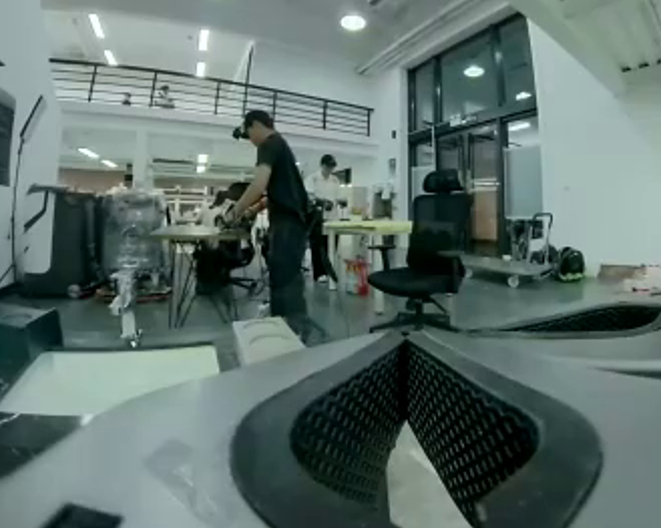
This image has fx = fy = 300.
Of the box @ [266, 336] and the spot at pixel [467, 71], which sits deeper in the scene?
the spot at pixel [467, 71]
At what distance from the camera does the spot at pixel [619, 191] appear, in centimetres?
254 cm
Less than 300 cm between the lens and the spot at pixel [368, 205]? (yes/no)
no
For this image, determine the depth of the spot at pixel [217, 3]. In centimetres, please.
460 cm
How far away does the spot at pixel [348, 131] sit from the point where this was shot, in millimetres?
6321 mm
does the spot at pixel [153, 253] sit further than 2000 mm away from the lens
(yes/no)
yes
